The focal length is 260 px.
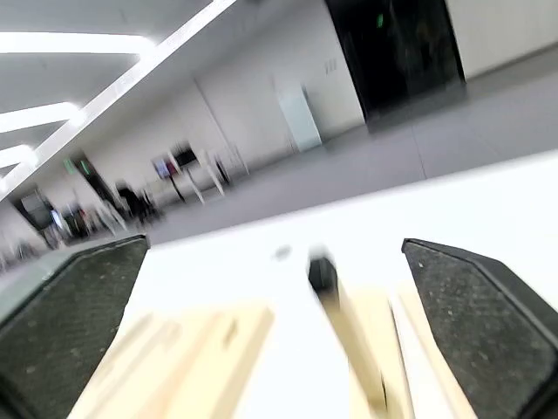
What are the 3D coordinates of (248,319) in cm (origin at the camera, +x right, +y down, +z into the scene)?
(-3.4, 10.8, 30.2)

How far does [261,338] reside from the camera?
28.4 centimetres

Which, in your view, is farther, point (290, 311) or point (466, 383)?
point (290, 311)

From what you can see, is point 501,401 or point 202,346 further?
point 202,346

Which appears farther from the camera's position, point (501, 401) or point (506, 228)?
point (506, 228)

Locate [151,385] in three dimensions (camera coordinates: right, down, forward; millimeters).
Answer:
(-134, 169, 279)

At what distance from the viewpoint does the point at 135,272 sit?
0.275 ft

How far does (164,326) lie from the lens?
0.400 metres

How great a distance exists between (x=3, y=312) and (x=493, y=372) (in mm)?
97

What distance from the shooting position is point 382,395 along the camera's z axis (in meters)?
0.183

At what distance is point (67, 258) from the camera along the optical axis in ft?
0.200

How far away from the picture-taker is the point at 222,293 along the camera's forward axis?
42.8 cm

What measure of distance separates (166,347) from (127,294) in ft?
0.983

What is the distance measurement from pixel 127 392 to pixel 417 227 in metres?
0.395

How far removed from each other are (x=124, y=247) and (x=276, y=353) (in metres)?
0.236

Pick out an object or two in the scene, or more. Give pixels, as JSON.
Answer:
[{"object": "leaning stick", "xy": [324, 278]}]

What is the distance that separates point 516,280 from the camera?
0.188 feet

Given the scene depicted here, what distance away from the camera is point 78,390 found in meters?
0.060
